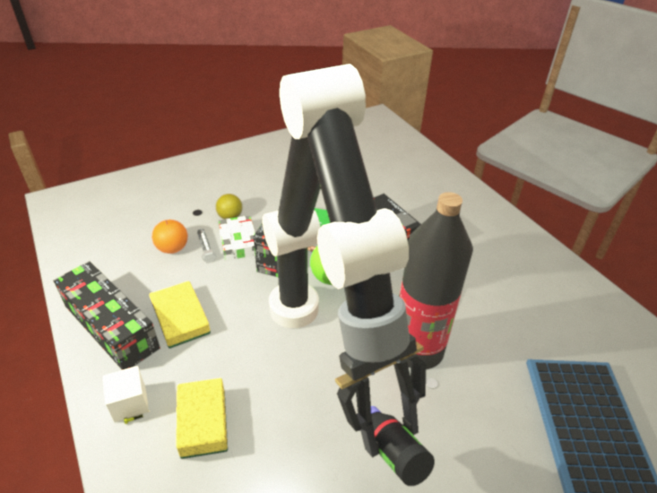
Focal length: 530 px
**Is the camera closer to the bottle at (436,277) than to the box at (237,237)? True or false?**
true

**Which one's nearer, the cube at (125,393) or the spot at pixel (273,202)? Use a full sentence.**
In the depth comparison of the cube at (125,393) and the spot at pixel (273,202), the closer one is the cube at (125,393).

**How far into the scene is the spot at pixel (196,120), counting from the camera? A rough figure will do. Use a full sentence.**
From where the picture was taken, the spot at pixel (196,120) is about 276 cm away.

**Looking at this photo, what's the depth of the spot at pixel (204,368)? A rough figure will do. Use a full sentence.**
Measured from the camera, the spot at pixel (204,368) is 85 cm away.

